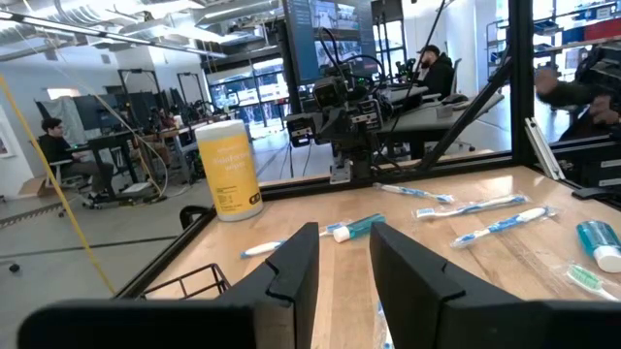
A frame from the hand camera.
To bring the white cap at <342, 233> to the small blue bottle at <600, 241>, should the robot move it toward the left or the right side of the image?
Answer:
Right
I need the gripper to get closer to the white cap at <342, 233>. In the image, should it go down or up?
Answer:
Down
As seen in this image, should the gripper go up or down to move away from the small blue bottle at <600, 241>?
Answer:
Up
